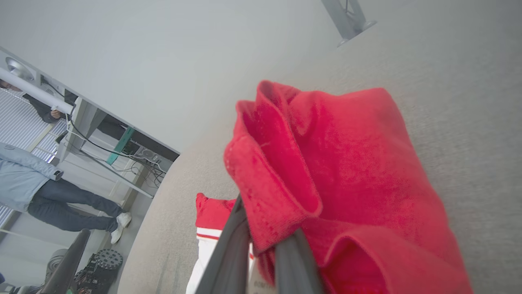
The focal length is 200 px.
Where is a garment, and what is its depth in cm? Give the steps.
Location: (58, 193)
Edge pixels: (67, 230), (85, 190)
Span in pixels = sqrt((85 - 67)^2 + (230 - 190)^2) = 44 px
Physical span: about 34.9 cm
Depth = focal length * physical span / span in pixels = 200 * 34.9 / 44 = 158.6 cm
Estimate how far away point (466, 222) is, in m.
0.12
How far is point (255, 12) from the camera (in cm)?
54.4
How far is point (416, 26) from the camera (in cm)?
23.0
